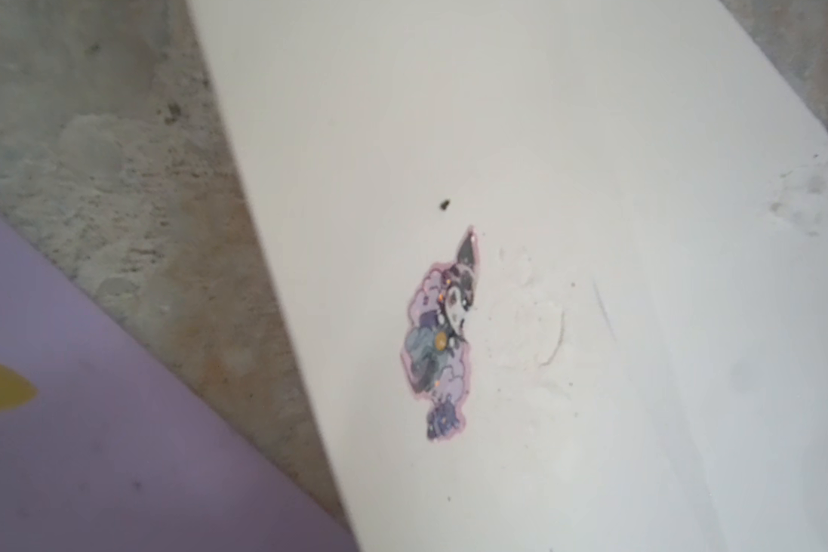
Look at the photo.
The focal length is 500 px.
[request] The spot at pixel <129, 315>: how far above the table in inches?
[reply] 0.0 inches.
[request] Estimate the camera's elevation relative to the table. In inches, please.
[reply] 4.0 inches.
